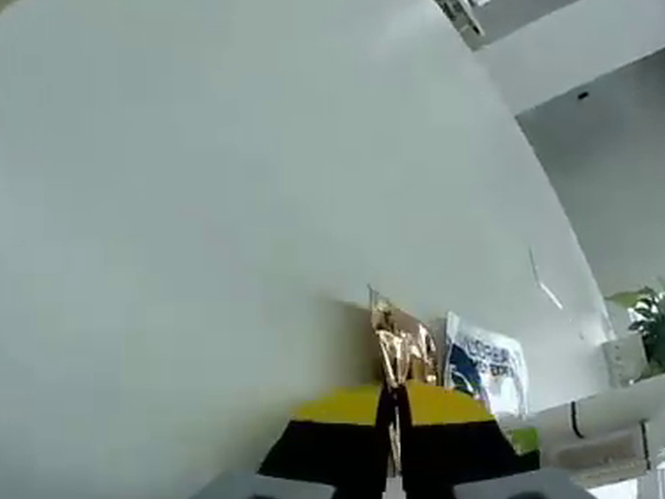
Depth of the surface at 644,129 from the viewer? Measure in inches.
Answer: 84.6in
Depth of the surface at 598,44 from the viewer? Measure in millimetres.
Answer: 1811mm
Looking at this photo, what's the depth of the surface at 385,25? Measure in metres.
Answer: 0.299m
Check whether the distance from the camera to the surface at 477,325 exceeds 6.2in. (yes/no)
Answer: Yes
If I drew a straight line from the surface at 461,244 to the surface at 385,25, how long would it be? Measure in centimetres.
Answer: 21.6cm
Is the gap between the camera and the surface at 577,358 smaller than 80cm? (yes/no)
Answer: Yes
